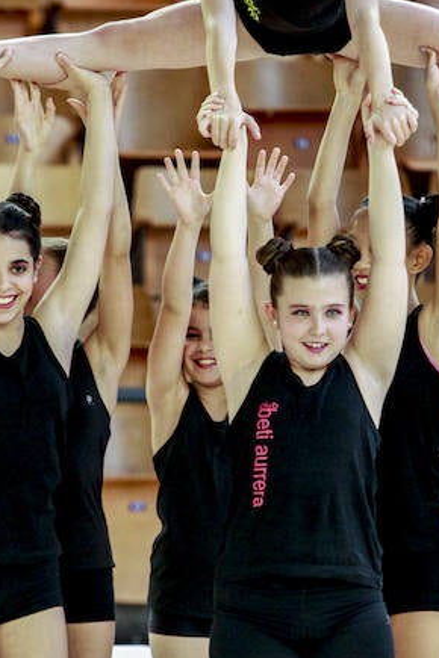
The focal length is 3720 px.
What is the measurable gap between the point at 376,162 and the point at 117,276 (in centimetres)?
115

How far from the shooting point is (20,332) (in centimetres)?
777

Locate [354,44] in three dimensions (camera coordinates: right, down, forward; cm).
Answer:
(30, -63, 818)

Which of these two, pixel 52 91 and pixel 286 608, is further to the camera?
pixel 52 91

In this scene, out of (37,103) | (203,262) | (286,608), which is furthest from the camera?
(203,262)

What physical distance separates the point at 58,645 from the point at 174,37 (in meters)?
1.70

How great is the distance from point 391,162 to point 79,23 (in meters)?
9.17

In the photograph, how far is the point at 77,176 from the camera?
15.4 metres

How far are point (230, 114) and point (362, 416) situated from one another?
0.69 meters

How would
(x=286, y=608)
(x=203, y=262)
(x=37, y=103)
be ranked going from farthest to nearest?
(x=203, y=262) > (x=37, y=103) > (x=286, y=608)

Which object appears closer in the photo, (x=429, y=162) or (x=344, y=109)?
(x=344, y=109)

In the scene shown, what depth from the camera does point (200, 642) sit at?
8.13 meters

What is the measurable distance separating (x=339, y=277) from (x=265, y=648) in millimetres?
782

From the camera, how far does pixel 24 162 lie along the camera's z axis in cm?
849

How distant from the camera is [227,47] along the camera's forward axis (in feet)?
26.1

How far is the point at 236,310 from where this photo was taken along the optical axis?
733 centimetres

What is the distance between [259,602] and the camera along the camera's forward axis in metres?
6.97

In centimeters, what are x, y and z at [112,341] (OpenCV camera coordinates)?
(-24, 3, 831)

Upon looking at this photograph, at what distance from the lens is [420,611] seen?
7.67 metres

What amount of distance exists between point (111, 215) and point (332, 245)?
805 millimetres

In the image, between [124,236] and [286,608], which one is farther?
[124,236]

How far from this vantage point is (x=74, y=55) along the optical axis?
8405 mm

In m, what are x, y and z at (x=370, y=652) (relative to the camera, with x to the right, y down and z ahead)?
(0.28, 0.61, 6.95)
